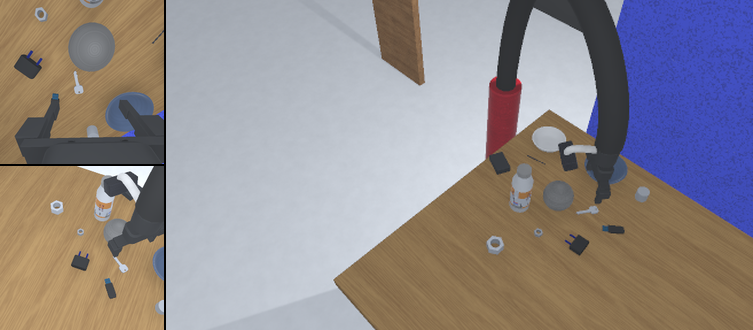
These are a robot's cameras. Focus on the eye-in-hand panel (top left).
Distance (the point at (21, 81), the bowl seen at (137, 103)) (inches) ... 10
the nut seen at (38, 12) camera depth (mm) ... 143
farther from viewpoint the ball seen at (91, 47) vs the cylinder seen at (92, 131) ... cylinder
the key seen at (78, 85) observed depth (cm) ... 19
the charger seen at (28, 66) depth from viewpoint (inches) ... 6
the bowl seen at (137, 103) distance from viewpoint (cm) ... 21
